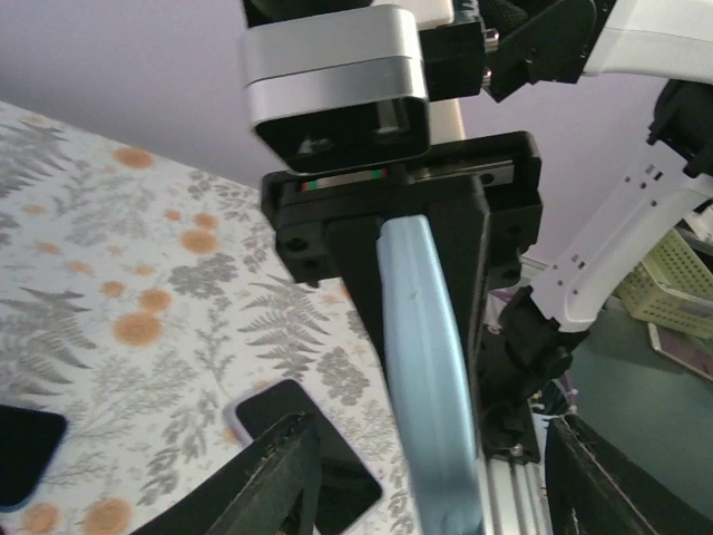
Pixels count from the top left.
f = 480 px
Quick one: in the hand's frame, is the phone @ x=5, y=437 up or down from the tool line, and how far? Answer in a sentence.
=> Go 185 mm down.
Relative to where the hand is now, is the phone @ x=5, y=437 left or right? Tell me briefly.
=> Hmm, left.
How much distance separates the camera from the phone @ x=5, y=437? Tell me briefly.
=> 343 mm or so.
